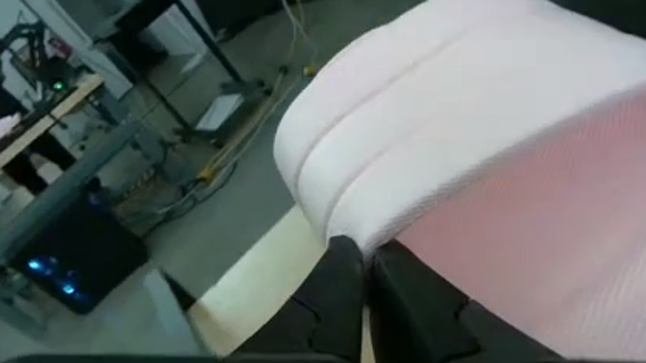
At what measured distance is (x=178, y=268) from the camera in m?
2.379

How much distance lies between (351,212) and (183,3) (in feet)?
10.861

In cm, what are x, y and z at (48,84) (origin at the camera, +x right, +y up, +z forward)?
(-160.5, 57.0, 288.5)

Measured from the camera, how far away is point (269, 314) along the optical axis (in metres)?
0.255

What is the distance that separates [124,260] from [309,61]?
1719mm

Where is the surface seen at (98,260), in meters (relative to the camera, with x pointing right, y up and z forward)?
(-1.141, -0.399, 2.522)

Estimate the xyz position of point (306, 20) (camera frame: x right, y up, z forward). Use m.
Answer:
(-0.132, 1.295, 4.009)

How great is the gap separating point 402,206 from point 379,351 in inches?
1.15

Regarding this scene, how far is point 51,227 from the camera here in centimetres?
239.3

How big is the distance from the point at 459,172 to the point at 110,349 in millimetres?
2435

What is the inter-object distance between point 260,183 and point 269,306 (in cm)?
230.6

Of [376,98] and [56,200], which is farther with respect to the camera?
[56,200]

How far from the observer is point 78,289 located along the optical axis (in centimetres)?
250.6

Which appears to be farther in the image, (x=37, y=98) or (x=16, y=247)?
(x=37, y=98)

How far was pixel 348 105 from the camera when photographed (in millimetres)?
130

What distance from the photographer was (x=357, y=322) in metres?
0.069

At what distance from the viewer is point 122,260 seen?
2.582 metres

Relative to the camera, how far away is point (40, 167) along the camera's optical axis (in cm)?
270.3

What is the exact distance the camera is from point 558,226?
13.4 cm

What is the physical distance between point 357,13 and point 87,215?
2.241m

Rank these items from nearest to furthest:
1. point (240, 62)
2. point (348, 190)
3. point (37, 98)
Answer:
1. point (348, 190)
2. point (37, 98)
3. point (240, 62)

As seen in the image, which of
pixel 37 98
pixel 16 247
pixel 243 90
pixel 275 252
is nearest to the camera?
pixel 275 252

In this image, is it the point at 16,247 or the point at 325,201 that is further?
the point at 16,247
